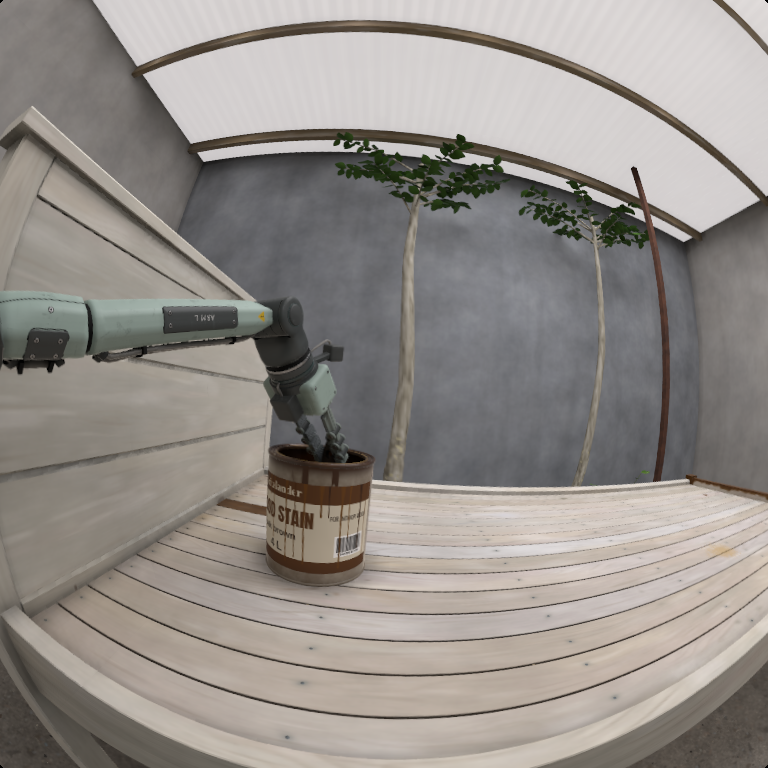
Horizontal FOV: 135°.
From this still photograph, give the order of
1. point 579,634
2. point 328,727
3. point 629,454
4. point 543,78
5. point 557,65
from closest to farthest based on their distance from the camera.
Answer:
point 328,727
point 579,634
point 557,65
point 543,78
point 629,454

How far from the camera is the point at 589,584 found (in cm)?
39.8

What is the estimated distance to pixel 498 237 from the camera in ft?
6.906

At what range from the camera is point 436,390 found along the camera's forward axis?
2.039 metres

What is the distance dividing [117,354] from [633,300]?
3061mm

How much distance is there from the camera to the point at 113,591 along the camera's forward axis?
9.77 inches

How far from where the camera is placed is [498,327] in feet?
6.785

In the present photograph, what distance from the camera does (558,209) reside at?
5.929 feet

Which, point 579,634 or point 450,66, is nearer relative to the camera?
point 579,634

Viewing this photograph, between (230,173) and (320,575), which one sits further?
(230,173)

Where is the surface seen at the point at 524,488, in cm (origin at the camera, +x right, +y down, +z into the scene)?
(48.5, 36.1, 101.5)

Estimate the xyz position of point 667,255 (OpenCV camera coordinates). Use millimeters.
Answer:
(2763, -1253, 2146)

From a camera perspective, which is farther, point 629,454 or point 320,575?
point 629,454

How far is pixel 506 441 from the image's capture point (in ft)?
6.657

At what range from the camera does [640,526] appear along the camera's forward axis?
2.050ft

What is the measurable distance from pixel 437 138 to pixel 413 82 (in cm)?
51.9

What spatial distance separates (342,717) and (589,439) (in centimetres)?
203.7

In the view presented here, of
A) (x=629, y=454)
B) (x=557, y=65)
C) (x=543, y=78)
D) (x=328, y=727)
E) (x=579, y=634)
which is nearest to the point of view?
(x=328, y=727)

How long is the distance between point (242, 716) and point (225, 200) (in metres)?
2.842

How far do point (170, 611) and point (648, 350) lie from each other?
3.115m

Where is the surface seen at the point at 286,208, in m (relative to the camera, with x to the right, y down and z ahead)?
(-0.719, -1.295, 2.092)

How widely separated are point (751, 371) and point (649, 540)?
103.21 inches

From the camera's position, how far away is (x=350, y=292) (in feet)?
6.770
